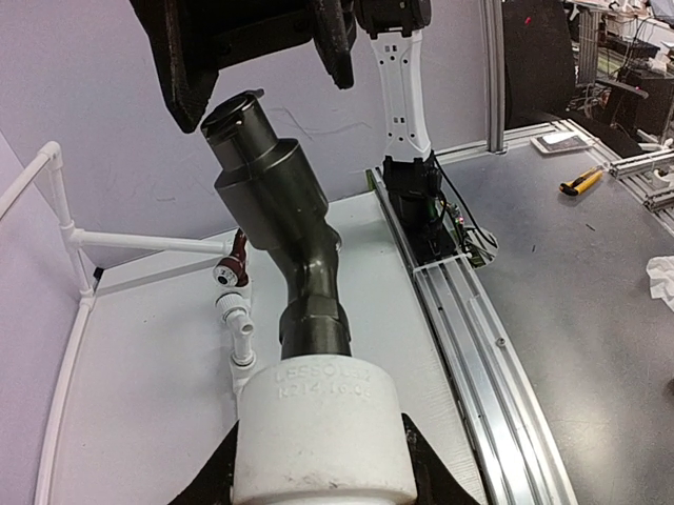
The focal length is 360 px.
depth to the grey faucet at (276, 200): 10.0 cm
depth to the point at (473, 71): 64.4 cm
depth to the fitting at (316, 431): 5.7 cm
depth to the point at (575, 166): 64.9 cm
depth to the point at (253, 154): 9.6 cm
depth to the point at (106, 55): 51.9 cm
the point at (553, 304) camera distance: 45.0 cm
